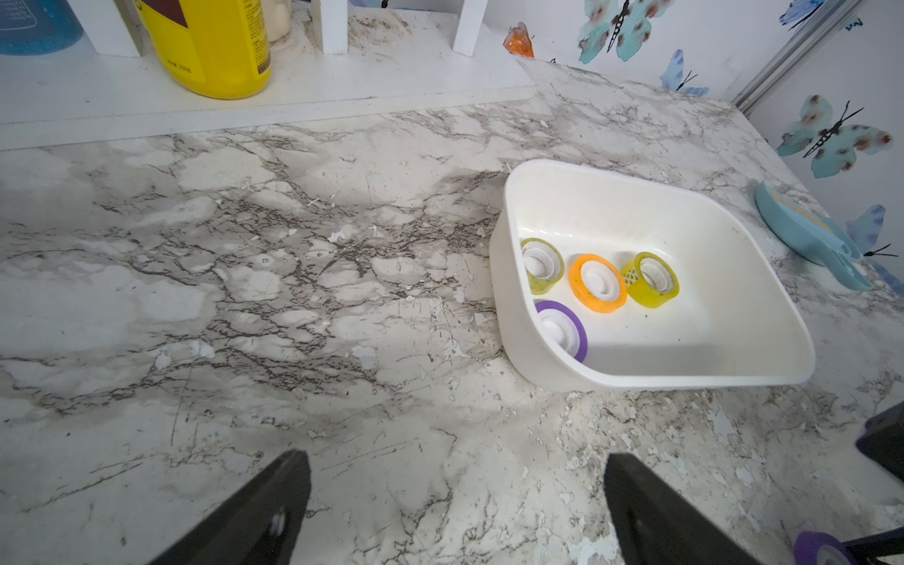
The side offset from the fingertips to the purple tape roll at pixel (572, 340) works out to 90 mm to the right.
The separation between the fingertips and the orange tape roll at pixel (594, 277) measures 231 mm.
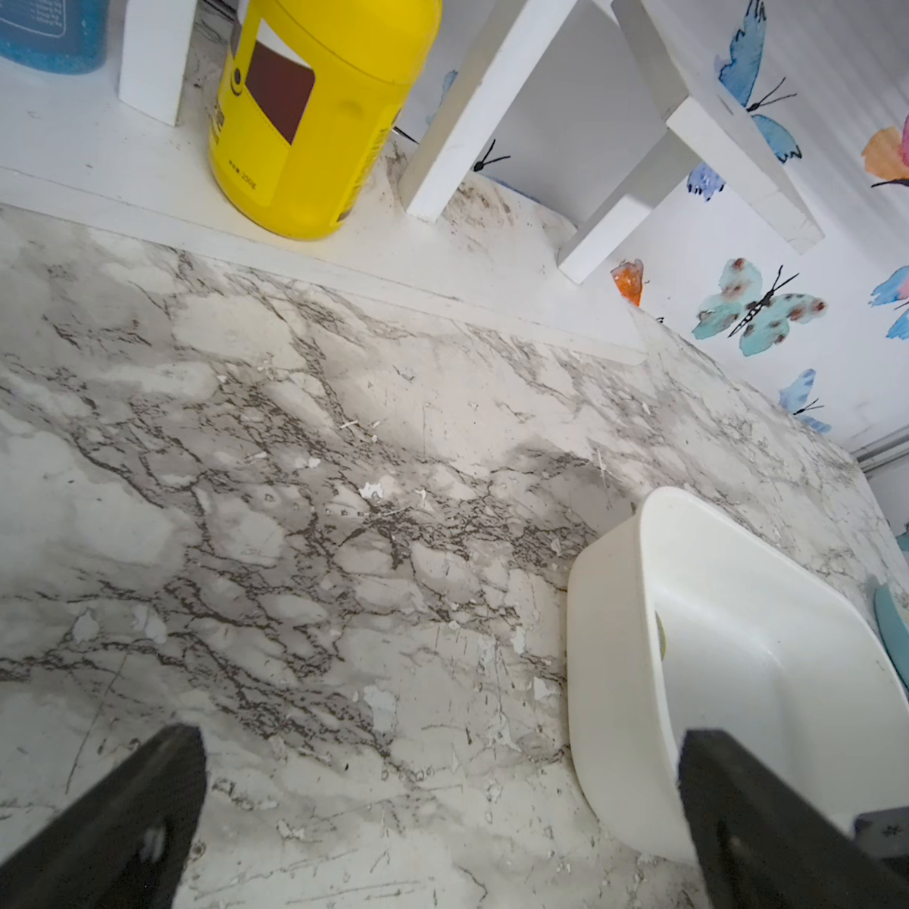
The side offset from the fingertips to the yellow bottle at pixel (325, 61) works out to 44 mm to the left.
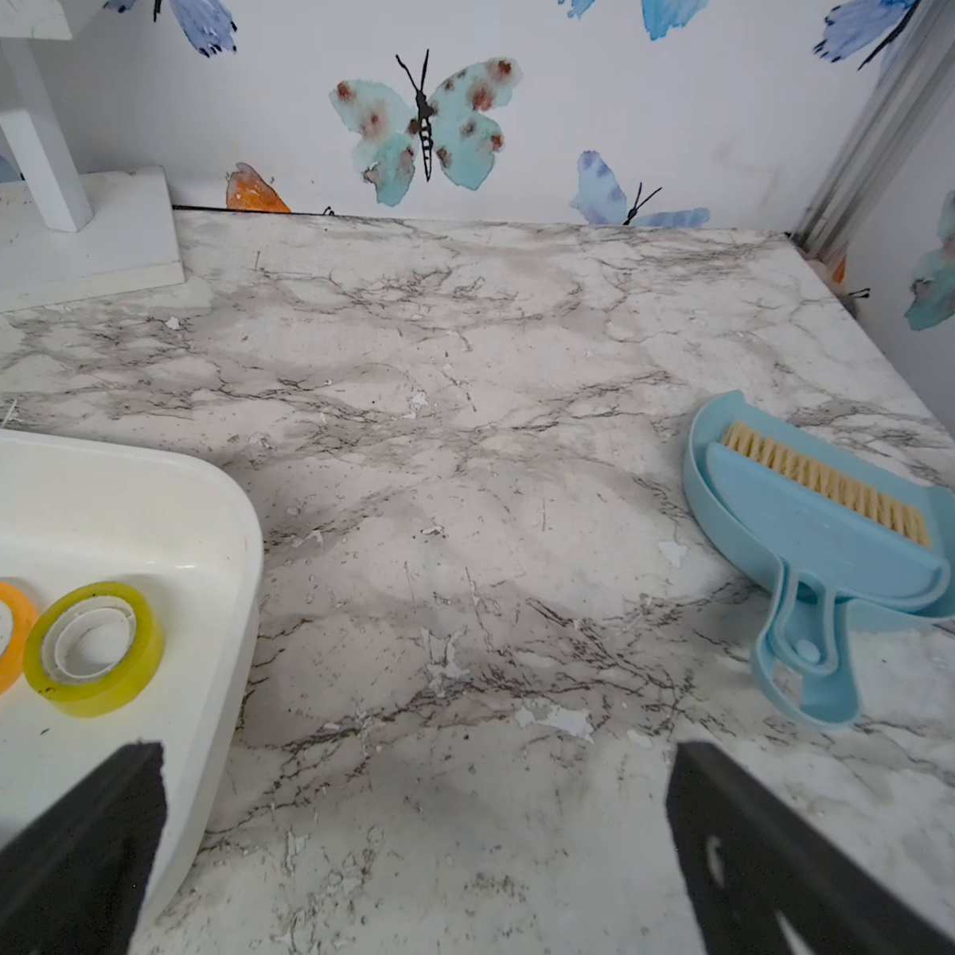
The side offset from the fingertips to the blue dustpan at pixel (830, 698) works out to 161 mm to the right.
